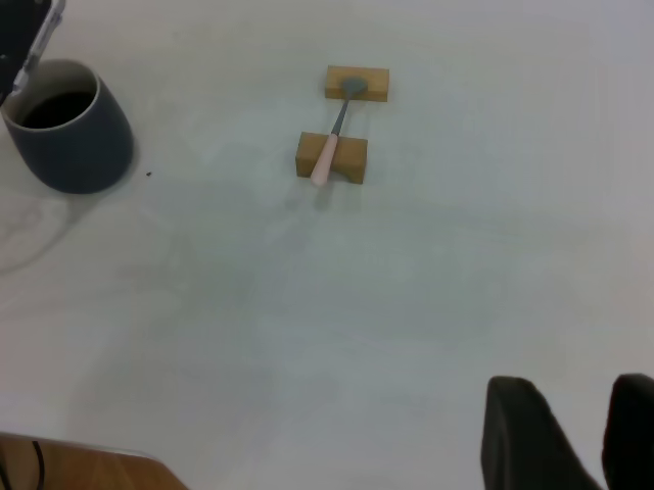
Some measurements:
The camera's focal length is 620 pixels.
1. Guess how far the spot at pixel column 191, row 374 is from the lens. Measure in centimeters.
47.4
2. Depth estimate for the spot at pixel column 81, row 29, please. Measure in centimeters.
65.5
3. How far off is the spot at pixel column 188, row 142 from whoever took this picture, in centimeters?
58.2
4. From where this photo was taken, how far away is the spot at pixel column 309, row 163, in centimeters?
54.5
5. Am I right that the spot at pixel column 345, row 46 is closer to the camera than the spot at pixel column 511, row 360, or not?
No.
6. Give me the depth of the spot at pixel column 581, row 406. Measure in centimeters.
45.9
